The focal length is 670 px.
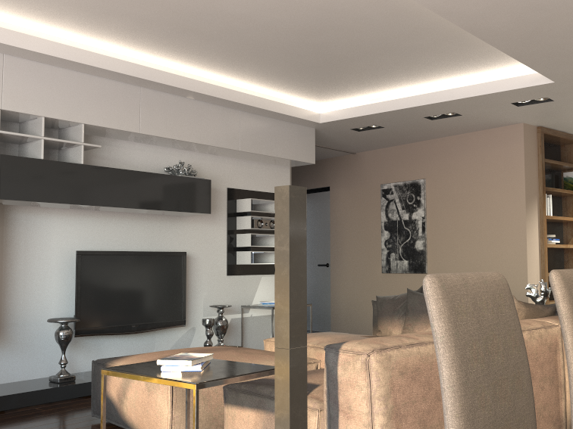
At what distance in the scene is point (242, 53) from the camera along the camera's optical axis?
544cm

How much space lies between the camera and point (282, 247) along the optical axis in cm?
240

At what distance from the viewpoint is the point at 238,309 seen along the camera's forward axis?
6.99 meters

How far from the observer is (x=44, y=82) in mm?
5173

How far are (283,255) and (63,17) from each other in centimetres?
318

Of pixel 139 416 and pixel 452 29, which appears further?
pixel 452 29

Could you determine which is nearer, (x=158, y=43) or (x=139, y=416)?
(x=139, y=416)

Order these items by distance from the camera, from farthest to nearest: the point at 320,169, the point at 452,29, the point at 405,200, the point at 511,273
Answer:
the point at 320,169, the point at 405,200, the point at 511,273, the point at 452,29

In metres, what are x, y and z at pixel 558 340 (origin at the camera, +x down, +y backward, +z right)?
(0.65, -3.31, 1.40)

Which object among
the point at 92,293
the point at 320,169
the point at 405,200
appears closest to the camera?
the point at 92,293

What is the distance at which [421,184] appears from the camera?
812 centimetres

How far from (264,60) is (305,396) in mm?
3781

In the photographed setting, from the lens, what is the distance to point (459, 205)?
767 cm

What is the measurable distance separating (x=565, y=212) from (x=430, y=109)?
8.69ft

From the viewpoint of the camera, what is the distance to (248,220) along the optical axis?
690cm

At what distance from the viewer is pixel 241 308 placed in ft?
22.8

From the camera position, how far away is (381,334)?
5.03m

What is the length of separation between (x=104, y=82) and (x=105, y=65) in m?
0.26

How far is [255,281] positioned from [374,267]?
2.16 m

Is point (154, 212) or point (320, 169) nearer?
point (154, 212)

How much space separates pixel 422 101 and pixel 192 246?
2.63 meters

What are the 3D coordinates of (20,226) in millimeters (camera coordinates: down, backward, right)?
(94, -5381, -2047)

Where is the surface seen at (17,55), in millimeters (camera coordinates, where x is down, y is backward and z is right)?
(-1144, -5007, -1923)
